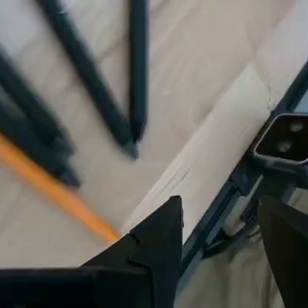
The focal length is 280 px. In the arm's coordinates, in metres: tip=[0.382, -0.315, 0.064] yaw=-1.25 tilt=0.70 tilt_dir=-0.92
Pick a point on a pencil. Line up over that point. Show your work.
Pencil: at (11, 154)
Spot straight below the gripper: (140, 178)
Gap right in the image ≈ -0.062 m
Gap up in the image ≈ 0.020 m
Image right, in the arm's axes = (cos(yaw), sin(yaw)) = (cos(-1.25), sin(-1.25)) = (0.315, -0.949)
Image up, in the arm's axes = (-sin(yaw), cos(yaw)) = (0.949, 0.315)
Move = gap right · image right + gap up · image up = -0.062 · (0.315, -0.949) + 0.020 · (0.949, 0.315) = (-0.001, 0.065) m
Goal = tip + move = (0.382, -0.315) + (-0.001, 0.065) = (0.381, -0.250) m
Distance to move = √((-0.001)² + 0.065²) = 0.065 m
Already lined up (within 0.02 m)? 0.065 ≥ 0.02, so no
